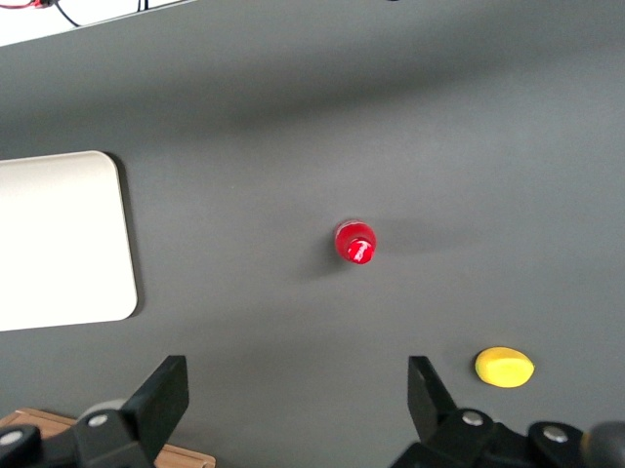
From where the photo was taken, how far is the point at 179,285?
0.601 m

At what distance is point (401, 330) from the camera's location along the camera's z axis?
606 millimetres

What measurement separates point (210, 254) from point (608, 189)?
62.8 cm

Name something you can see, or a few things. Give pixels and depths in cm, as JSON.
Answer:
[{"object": "red bottle", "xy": [355, 245], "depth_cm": 46.8}, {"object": "cream tray", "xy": [59, 239], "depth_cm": 59.1}]

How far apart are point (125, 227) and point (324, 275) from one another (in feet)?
1.059

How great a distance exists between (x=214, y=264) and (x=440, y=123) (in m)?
0.413

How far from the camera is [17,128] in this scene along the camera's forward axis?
1.887ft

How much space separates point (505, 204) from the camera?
1.905 ft

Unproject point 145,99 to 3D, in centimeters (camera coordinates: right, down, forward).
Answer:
(-26.2, -20.6, 57.0)

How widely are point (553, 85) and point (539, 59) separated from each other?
43 mm

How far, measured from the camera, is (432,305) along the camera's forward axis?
0.601 meters

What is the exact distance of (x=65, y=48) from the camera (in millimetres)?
563

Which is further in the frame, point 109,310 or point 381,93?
point 109,310

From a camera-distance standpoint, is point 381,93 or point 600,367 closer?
point 381,93

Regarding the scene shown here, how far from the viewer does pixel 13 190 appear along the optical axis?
0.584 metres

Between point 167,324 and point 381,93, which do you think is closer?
point 381,93

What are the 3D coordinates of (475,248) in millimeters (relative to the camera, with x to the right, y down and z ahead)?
(248, 21, 589)

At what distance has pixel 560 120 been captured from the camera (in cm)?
56.4
